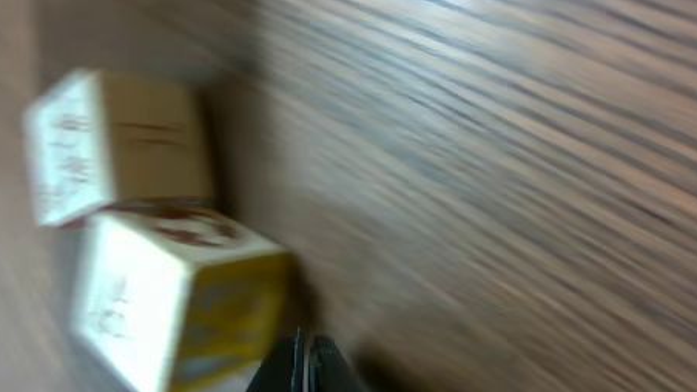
Q: Which lies at a shorter distance from the camera: the surface at (x=358, y=124) or the surface at (x=611, y=170)? Answer in a sentence.
A: The surface at (x=611, y=170) is closer.
Q: Find the depth of the surface at (x=660, y=53). Tell me briefly.
A: Estimated at 2.9 inches.
Q: Measure the surface at (x=682, y=270) to the surface at (x=518, y=337), straight line. Answer in a sentence.
A: It's about 1.0 inches.
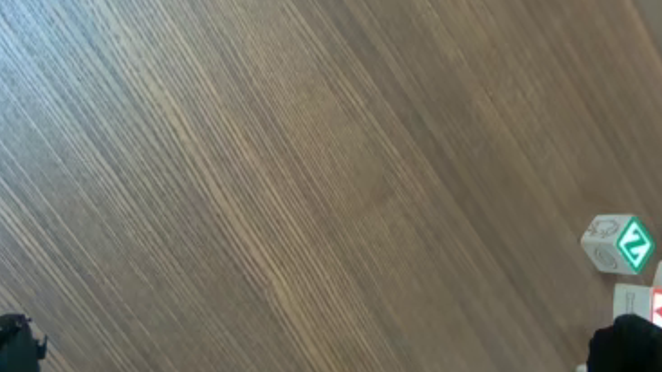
Q: Which lies at a shorter distance from the camera: the surface at (x=462, y=33) or the surface at (x=275, y=268)? Answer in a sentence.
A: The surface at (x=275, y=268) is closer.
Q: Find the depth of the surface at (x=527, y=324). Tell me briefly.
A: Estimated at 15.5 inches.
Q: Measure the surface at (x=368, y=89) to the surface at (x=527, y=324), straight line. Answer in a sentence.
A: It's about 7.4 inches.
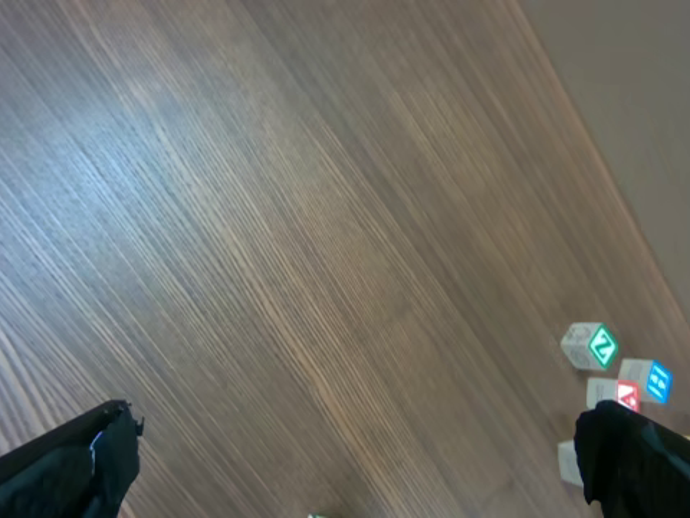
Q: Which lies at a shorter distance from the camera: the surface at (x=45, y=22) or the surface at (x=569, y=161)? Answer in a sentence.
A: The surface at (x=45, y=22) is closer.
Q: Find the depth of the surface at (x=604, y=187). Tell me briefly.
A: Estimated at 18.1 inches.
Q: Measure the surface at (x=282, y=426) to the surface at (x=555, y=222), straight line. Answer in a sentence.
A: It's about 11.9 inches.
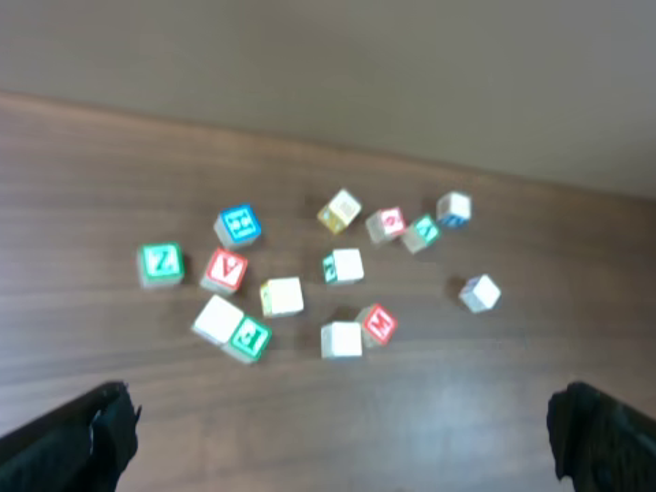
Q: Which lies at a shorter distance from the camera: the surface at (x=276, y=402) or the surface at (x=651, y=282)? Answer in a sentence.
A: The surface at (x=276, y=402) is closer.
Q: Find the depth of the surface at (x=89, y=217). Tell me briefly.
A: Estimated at 15.7 inches.
Q: Measure the surface at (x=231, y=163) to the surface at (x=89, y=217), straight line. Answer in a sentence.
A: It's about 5.7 inches.
